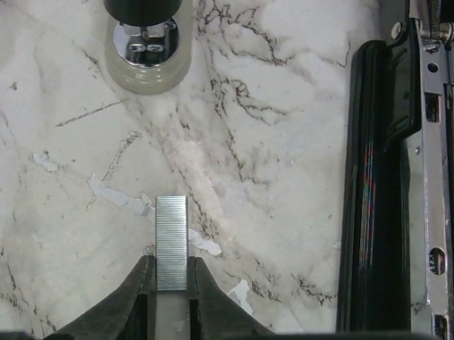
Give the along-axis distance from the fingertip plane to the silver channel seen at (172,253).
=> 0.7 cm.
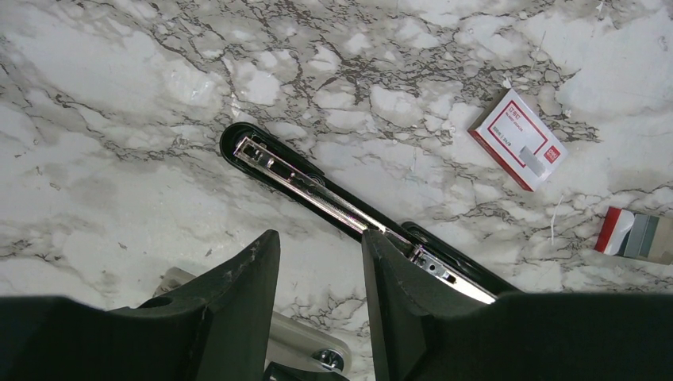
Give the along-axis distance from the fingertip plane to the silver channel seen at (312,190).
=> 5.7 cm.
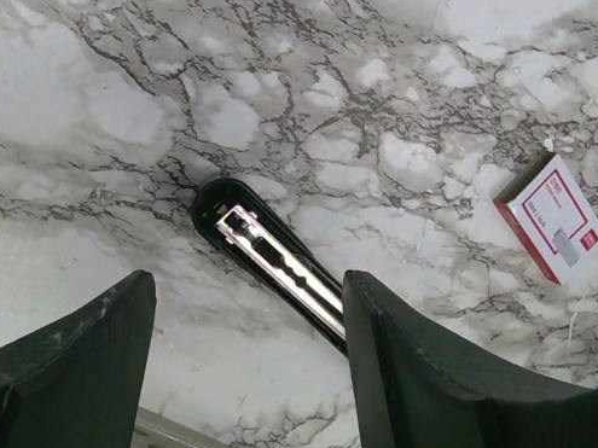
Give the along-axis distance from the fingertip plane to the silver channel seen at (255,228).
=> 5.1 cm.
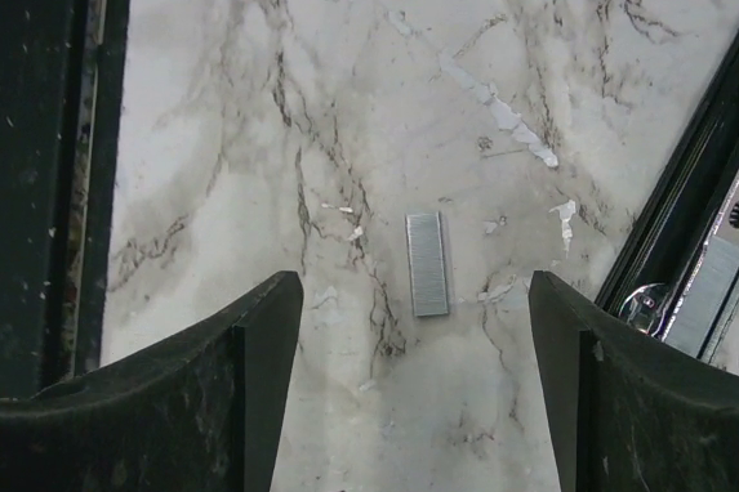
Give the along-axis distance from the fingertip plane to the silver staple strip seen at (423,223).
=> 4.8 cm.
